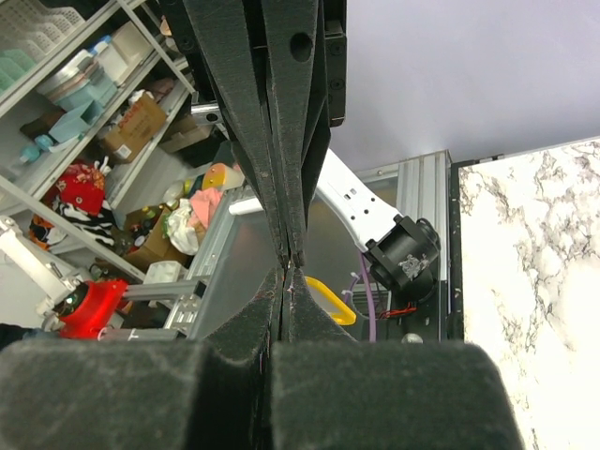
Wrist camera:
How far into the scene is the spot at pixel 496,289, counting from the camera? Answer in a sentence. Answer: The z-distance from the camera to the spot at pixel 496,289 is 0.500 meters.
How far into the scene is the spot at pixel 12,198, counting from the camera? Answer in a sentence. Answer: The z-distance from the camera to the spot at pixel 12,198 is 1.641 meters.
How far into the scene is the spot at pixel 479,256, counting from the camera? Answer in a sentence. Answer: The z-distance from the camera to the spot at pixel 479,256 is 0.541 meters.
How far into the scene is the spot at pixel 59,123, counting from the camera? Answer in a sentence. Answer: The z-distance from the camera to the spot at pixel 59,123 is 1.885 meters.
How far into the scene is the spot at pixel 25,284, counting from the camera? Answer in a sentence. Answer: The z-distance from the camera to the spot at pixel 25,284 is 1.892 meters.
